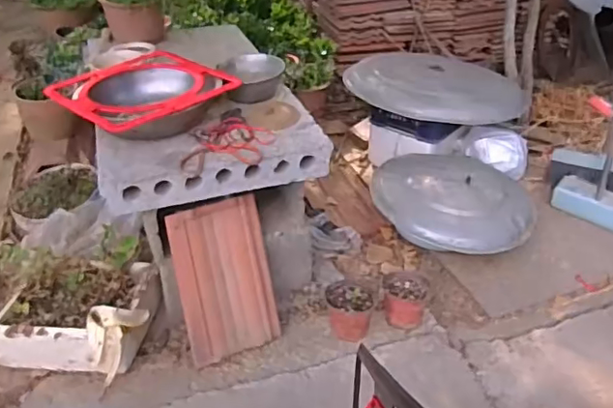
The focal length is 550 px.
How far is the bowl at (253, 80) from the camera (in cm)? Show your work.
Endpoints: (218, 68), (285, 68)
Physical size ~ 17.1 cm
Apparent size = 285 - 218 = 67 px
Depth = focal length * physical size / apparent size = 550 * 17.1 / 67 = 140.4 cm
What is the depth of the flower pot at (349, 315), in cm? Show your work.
Endpoints: (349, 280), (349, 342)
Physical size ~ 14.5 cm
Apparent size = 342 - 280 = 62 px
Depth = focal length * physical size / apparent size = 550 * 14.5 / 62 = 128.6 cm
